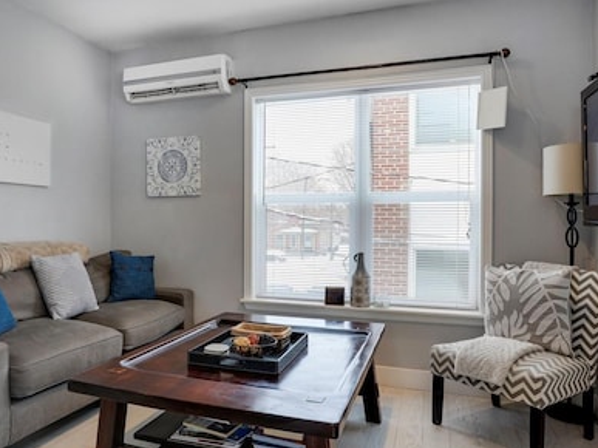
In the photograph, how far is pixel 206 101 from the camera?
3652 millimetres

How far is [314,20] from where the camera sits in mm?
3418

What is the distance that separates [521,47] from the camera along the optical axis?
3102mm

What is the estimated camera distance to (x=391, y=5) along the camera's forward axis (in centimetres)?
324

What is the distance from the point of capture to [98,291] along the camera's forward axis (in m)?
3.31

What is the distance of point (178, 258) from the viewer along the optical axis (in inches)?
146

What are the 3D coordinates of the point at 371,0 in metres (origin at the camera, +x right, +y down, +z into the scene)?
(0.46, -1.46, 3.16)

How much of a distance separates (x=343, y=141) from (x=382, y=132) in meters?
0.28

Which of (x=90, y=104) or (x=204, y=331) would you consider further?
(x=90, y=104)

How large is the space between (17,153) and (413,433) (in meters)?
2.95

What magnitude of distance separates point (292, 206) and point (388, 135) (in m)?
0.85

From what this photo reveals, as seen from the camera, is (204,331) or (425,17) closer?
(204,331)

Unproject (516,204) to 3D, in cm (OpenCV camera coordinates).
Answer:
(134, -12, 310)

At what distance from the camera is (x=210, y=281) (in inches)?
143

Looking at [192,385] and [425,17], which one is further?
[425,17]

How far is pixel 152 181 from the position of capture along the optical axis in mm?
3778

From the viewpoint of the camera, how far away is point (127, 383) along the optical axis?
164 cm

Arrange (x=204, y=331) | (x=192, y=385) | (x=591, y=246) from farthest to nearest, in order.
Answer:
(x=591, y=246), (x=204, y=331), (x=192, y=385)

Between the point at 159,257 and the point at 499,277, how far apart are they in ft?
8.10

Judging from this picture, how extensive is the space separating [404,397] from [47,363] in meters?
2.12

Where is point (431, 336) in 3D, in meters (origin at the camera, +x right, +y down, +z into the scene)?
(0.86, 0.74, 3.20)

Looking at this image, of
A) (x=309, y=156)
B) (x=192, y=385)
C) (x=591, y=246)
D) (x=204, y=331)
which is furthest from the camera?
(x=309, y=156)

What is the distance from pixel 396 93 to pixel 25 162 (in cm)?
259
